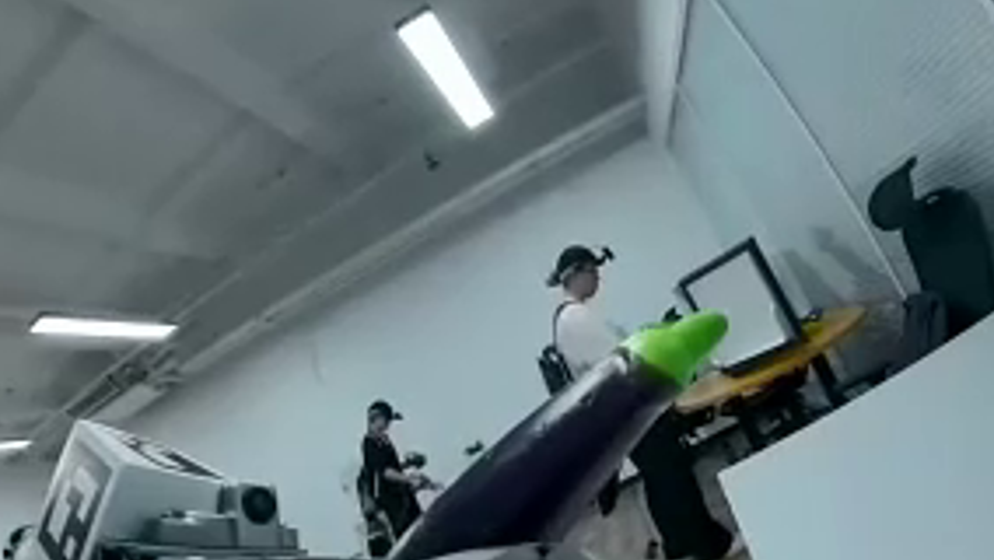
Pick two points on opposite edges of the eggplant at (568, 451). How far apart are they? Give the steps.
True span ≈ 3.0 cm
Endpoints: (530, 413), (602, 485)
Apparent span = √((602 − 530)² + (485 − 413)²) = 102 px
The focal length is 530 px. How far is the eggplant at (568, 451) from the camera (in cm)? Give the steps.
Depth = focal length × true span / apparent span = 530 × 3.0 / 102 = 15.6 cm
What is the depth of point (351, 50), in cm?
339.5
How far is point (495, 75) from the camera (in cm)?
428.0
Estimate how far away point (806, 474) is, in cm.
81.4
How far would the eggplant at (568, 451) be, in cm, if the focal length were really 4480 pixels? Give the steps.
Depth = focal length × true span / apparent span = 4480 × 3.0 / 102 = 131.8 cm
